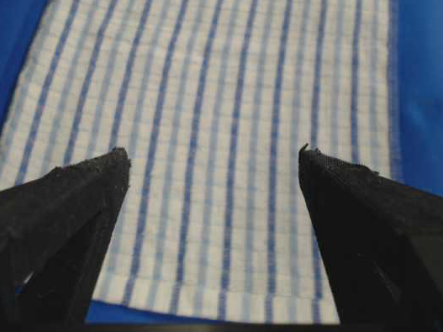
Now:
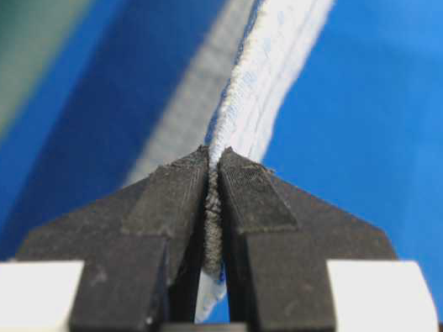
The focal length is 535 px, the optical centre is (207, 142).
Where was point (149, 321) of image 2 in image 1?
on the gripper
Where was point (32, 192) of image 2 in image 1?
out of view
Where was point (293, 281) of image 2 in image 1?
on the gripper
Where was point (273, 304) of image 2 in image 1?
on the gripper
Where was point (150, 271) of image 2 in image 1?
on the gripper
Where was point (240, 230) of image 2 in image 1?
on the gripper
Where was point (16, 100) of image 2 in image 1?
out of view
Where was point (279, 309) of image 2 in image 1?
on the gripper
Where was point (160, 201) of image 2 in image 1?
on the gripper
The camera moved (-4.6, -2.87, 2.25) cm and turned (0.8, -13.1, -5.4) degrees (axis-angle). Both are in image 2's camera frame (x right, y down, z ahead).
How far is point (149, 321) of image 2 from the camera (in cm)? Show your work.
Same point in image 1: it moves with the camera, so can't triangulate
Depth by eye ≈ 7.3 cm
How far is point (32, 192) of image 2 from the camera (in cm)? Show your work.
Same point in image 1: out of view, so can't triangulate
Depth by eye ≈ 36.8 cm
